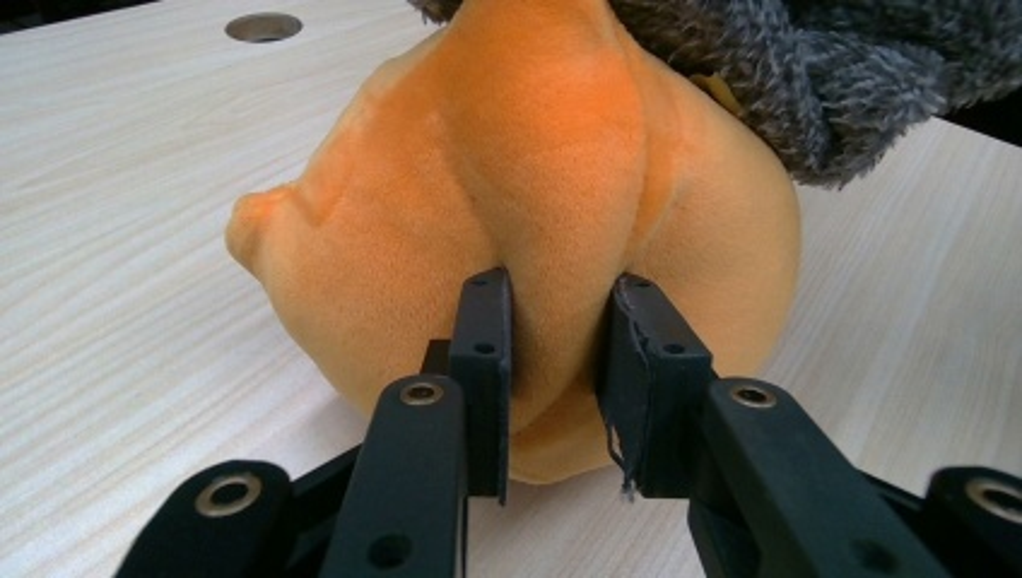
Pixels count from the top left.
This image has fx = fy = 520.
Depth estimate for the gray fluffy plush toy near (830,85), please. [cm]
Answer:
12.6 centimeters.
